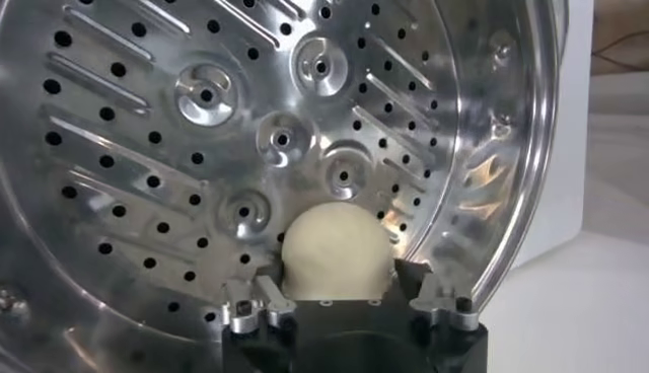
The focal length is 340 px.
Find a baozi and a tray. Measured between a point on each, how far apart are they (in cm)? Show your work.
Baozi: pixel (335, 251), depth ~ 22.4 cm
Tray: pixel (203, 152), depth ~ 19.5 cm
Difference in the image plane ~ 10.0 cm
Depth difference = 22.4 - 19.5 = 2.9 cm
Total distance = sqrt(difference in the image plane**2 + depth difference**2) = sqrt(10.0**2 + 2.9**2) = 10.4 cm
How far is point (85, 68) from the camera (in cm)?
16.4
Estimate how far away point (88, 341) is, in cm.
18.9
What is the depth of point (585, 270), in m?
0.538
